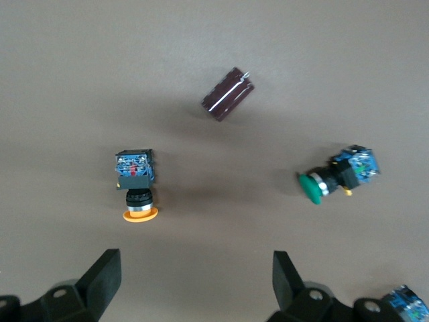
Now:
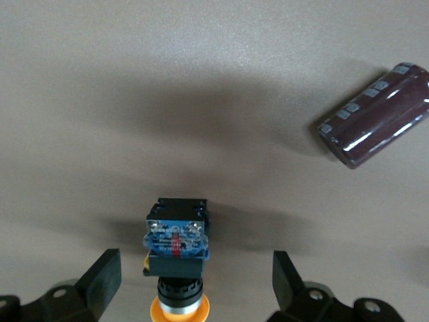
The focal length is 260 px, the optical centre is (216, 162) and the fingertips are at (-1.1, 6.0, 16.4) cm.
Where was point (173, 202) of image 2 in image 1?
[132, 150]
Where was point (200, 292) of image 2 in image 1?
[150, 199]
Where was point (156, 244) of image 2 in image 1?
[121, 169]
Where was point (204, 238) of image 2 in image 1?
[148, 166]
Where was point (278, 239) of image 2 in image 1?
[195, 169]
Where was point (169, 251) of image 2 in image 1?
[129, 172]
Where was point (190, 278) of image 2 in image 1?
[142, 188]
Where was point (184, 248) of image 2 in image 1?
[136, 170]
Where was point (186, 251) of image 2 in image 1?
[137, 172]
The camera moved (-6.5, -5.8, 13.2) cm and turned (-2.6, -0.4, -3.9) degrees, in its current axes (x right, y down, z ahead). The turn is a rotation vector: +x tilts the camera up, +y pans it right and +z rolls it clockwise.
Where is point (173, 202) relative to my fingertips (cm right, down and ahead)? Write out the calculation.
Match in image 1: (132, 150)
Lens distortion: small
Corrected for the turn = (132, 150) rotated by (2.6, 0.4, 3.9) degrees = (135, 133)
Parallax in y = 133 - 202 = -69 px
Pixels from centre = 133 - 162 = -29 px
Depth = (focal length * move down - pixels from centre * move ahead) / parallax = (260 * (-5.8) - (-29) * 13.2) / (-69) = (-1508 - (-382.8)) / (-69) = -1125.2 / (-69) = 16.3 cm
Right of the camera = (x - centre x) * depth / focal length = (173 - 216) * 16.3 / 260 = -2.7 cm
Down from the camera = (y - centre y) * depth / focal length = (202 - 162) * 16.3 / 260 = 2.5 cm
From the fingertips = (right, down, depth) - fingertips = (-2.7, 2.5, 16.3) - (-1.1, 6.0, 16.4) = (-1.6, -3.5, -0.1) cm
Is that point where the fingertips would close? no
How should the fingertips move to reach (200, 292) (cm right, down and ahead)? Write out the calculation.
Match in image 1: (150, 199)
Lens distortion: small
Corrected for the turn = (150, 199) rotated by (2.6, 0.4, 3.9) degrees = (150, 183)
Parallax in y = 183 - 292 = -109 px
Pixels from centre = 183 - 162 = 21 px
Depth = (focal length * move down - pixels from centre * move ahead) / parallax = (260 * (-5.8) - 21 * 13.2) / (-109) = (-1508 - 277.2) / (-109) = -1785.2 / (-109) = 16.4 cm
Right of the camera = (x - centre x) * depth / focal length = (200 - 216) * 16.4 / 260 = -1.0 cm
Down from the camera = (y - centre y) * depth / focal length = (292 - 162) * 16.4 / 260 = 8.2 cm
From the fingertips = (right, down, depth) - fingertips = (-1.0, 8.2, 16.4) - (-1.1, 6.0, 16.4) = (0.1, 2.2, 0.0) cm
Is that point where the fingertips would close? no
